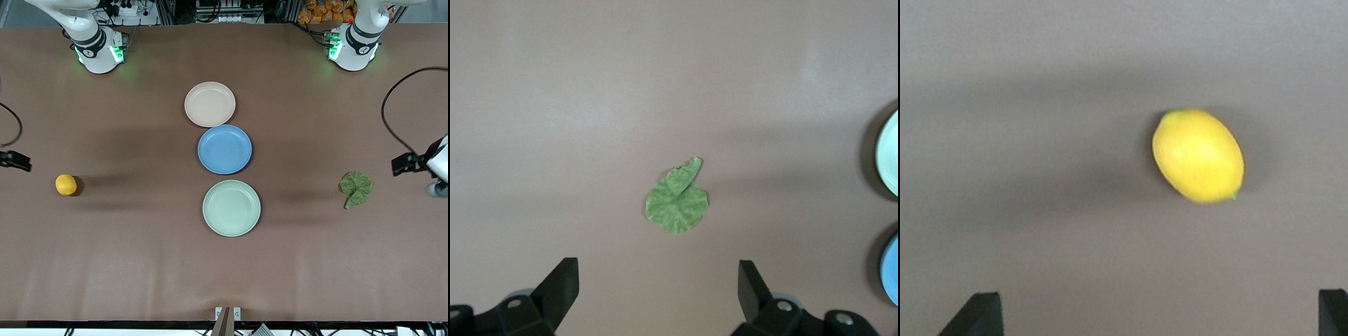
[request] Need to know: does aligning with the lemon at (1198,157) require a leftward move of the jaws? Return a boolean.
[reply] False
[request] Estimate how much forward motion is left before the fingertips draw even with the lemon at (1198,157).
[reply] Roughly 24 centimeters
